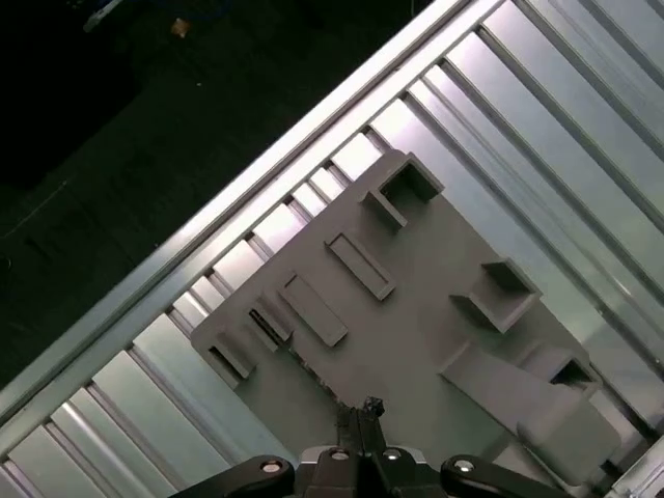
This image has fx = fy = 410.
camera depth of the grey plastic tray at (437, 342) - 29.7 centimeters
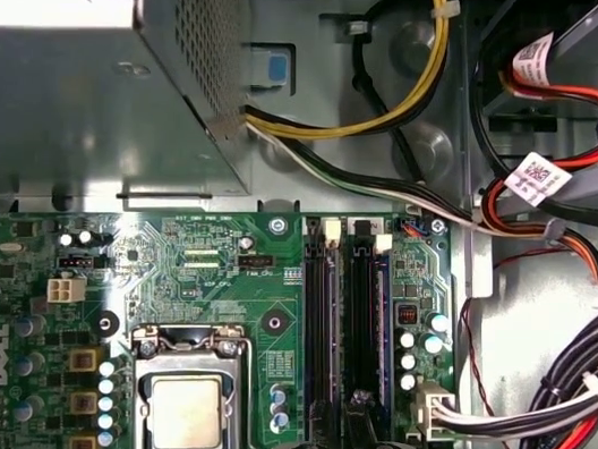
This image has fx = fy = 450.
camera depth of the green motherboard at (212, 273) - 20.1 centimeters
